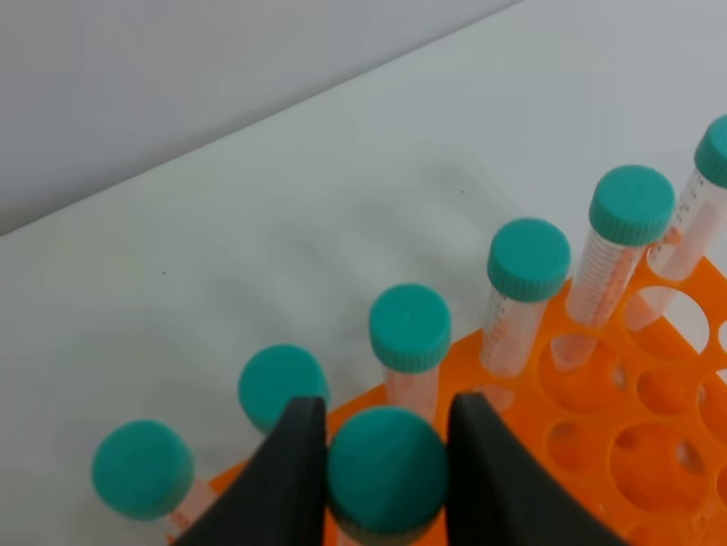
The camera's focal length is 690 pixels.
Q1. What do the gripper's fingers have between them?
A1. A tube's teal-green cap.

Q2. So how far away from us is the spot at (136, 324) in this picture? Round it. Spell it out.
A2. Twelve inches

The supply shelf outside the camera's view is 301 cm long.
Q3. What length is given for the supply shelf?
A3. 301 cm

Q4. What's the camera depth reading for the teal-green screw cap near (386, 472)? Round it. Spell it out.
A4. Four inches

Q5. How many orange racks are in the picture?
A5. There is one orange rack.

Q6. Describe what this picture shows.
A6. Dark gripper fingers are around a teal-capped tube at an orange rack with round holes, with more capped clear tubes in a row on a pale surface.

